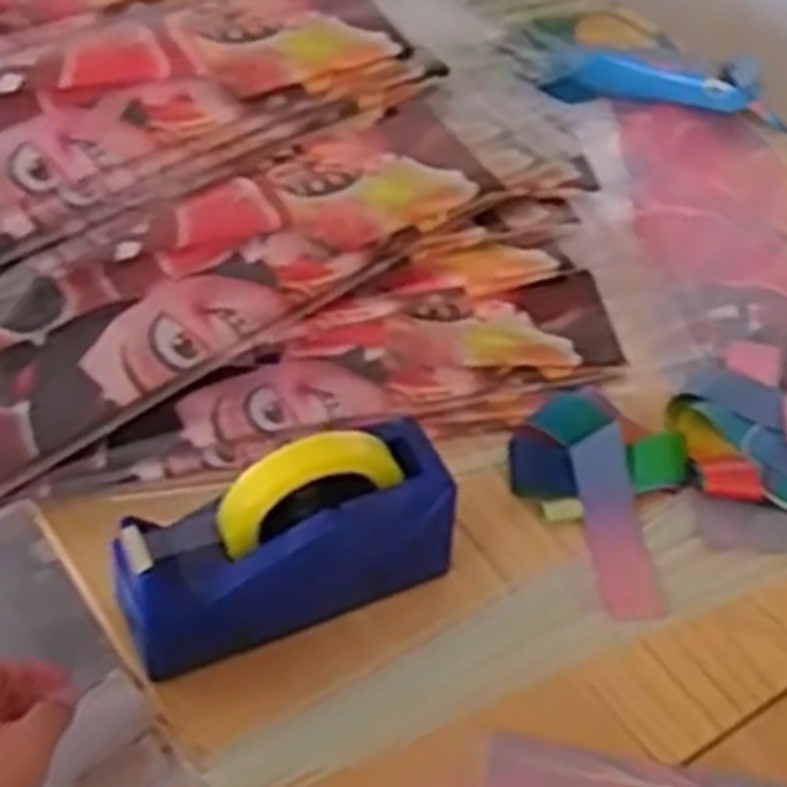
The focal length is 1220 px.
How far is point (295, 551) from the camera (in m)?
0.717
